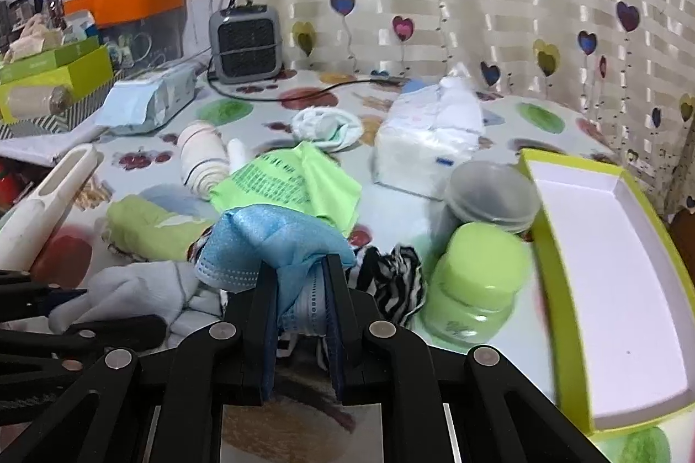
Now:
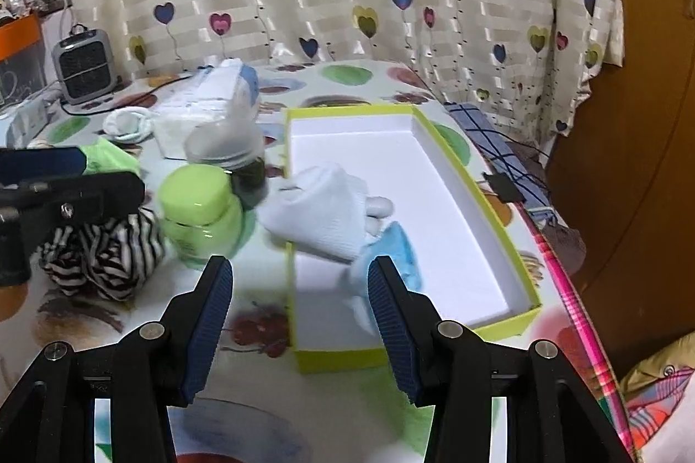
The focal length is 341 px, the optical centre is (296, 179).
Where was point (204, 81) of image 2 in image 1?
[445, 103]
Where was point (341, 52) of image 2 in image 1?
[518, 86]
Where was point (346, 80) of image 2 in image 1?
[542, 124]
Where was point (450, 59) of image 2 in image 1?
[612, 113]
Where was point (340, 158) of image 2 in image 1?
[568, 224]
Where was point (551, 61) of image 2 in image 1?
[692, 132]
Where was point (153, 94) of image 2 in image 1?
[331, 92]
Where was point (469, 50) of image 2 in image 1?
[630, 108]
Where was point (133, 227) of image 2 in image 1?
[391, 294]
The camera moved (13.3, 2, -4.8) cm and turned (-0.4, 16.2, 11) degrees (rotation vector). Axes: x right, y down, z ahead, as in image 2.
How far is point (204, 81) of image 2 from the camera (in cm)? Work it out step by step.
Same point in image 1: (445, 103)
Lens distortion: too large to triangulate
Estimated depth ≈ 35.0 cm
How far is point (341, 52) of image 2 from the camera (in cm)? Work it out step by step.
Same point in image 1: (518, 86)
Lens distortion: too large to triangulate
Estimated depth ≈ 70.6 cm
